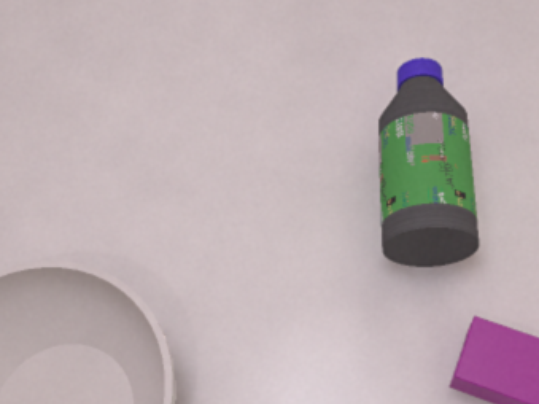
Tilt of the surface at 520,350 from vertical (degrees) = 90°
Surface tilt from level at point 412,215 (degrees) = 25°
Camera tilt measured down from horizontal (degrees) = 61°
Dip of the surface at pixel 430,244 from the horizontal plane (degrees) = 90°
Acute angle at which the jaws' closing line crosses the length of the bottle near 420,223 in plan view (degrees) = 89°
